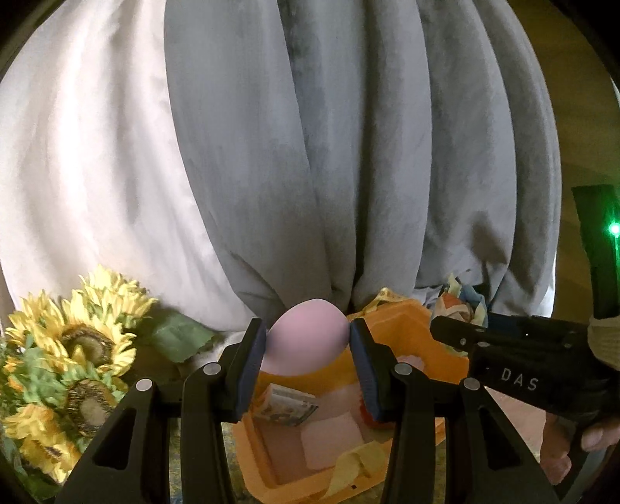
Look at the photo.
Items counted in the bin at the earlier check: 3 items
What distance is there between the orange plastic bin at x=411, y=322 and the pale pink egg-shaped sponge at x=306, y=337?
278 mm

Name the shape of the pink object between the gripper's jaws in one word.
oval

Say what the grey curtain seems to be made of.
woven fabric

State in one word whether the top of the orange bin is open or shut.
open

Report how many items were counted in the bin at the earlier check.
3 items

